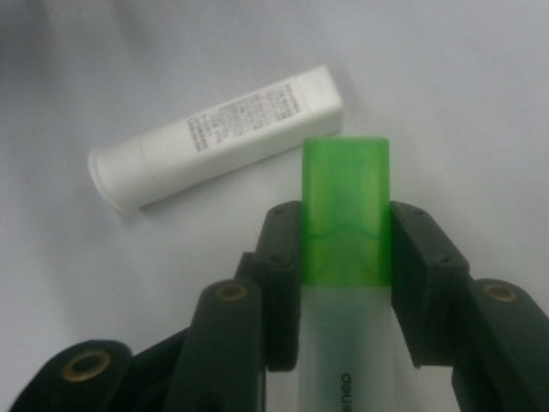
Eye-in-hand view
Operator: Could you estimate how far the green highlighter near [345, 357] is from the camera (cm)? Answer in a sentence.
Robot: Its depth is about 7.9 centimeters.
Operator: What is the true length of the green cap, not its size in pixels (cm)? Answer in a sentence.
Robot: It's about 3.2 centimeters long.
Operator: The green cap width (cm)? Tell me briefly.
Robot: Best guess: 1.9 centimeters.
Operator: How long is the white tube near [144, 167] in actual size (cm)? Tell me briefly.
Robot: Best guess, 8.8 centimeters.
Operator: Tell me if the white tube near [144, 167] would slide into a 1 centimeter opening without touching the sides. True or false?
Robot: False.
